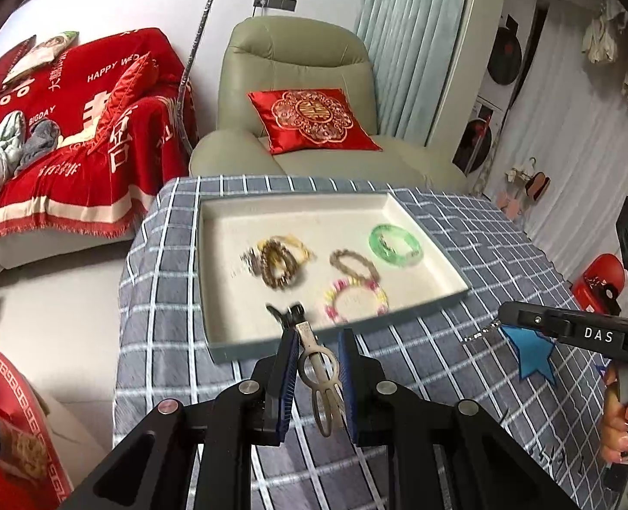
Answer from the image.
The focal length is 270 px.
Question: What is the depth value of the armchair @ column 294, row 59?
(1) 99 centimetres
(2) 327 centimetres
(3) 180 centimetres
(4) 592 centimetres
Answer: 1

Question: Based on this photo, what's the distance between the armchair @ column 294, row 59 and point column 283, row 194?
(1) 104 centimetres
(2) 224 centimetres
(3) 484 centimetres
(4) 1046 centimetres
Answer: 1

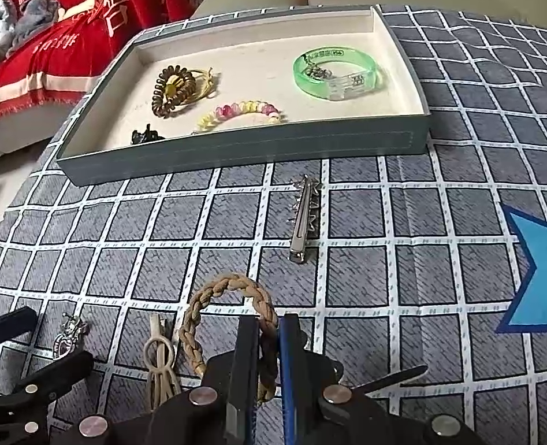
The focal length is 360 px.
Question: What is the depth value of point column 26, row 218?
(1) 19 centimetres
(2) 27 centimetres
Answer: 2

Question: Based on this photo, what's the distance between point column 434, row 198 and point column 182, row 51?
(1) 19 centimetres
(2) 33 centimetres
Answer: 2

